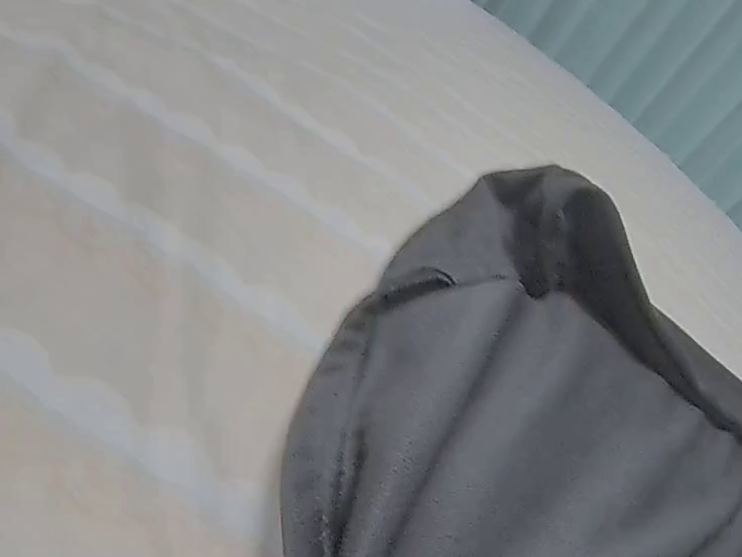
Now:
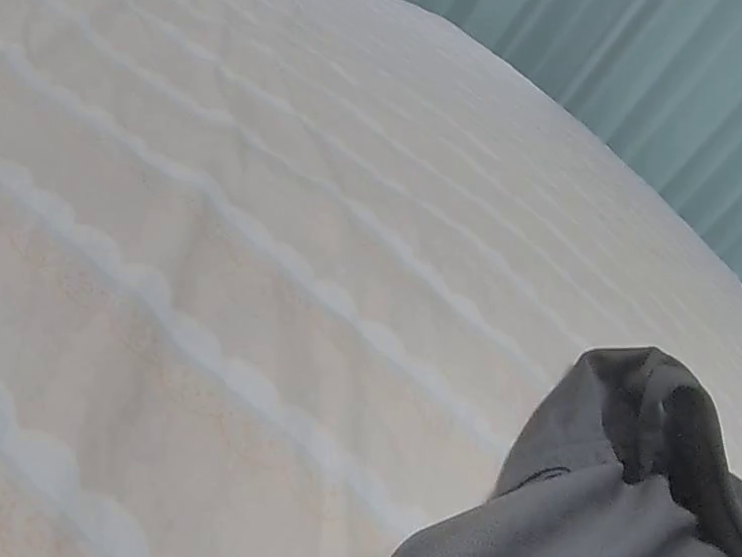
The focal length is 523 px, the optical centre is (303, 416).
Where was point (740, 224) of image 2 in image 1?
[670, 110]
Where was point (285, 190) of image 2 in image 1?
[145, 48]
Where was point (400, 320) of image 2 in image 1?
[260, 143]
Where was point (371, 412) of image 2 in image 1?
[221, 211]
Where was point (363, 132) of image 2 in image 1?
[236, 7]
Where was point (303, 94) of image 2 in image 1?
out of view
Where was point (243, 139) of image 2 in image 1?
[105, 14]
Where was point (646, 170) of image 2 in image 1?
[570, 63]
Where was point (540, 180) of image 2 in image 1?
[438, 52]
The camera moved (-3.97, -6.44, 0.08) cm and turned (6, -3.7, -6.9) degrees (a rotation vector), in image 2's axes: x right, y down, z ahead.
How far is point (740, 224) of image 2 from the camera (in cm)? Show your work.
Match in image 1: (670, 110)
Lens distortion: too large to triangulate
Depth by eye ≈ 117.1 cm
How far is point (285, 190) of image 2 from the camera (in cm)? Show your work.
Match in image 1: (145, 48)
Lens distortion: too large to triangulate
Depth by eye ≈ 28.1 cm
